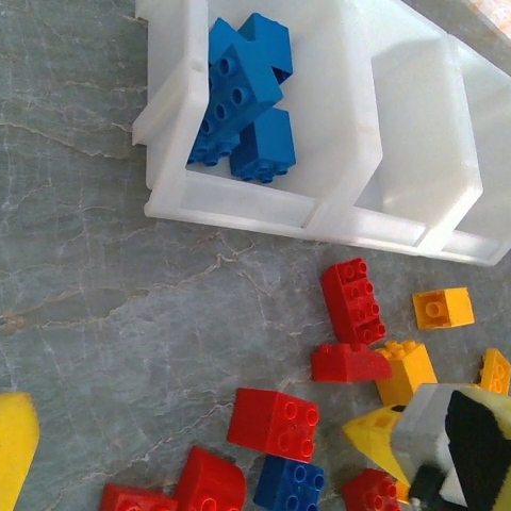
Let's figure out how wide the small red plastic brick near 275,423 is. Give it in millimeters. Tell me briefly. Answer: Probably around 31 millimetres.
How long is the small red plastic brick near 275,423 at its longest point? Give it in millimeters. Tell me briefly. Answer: Around 47 millimetres long.
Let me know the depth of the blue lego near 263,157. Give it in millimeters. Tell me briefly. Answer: Roughly 262 millimetres from the viewpoint.
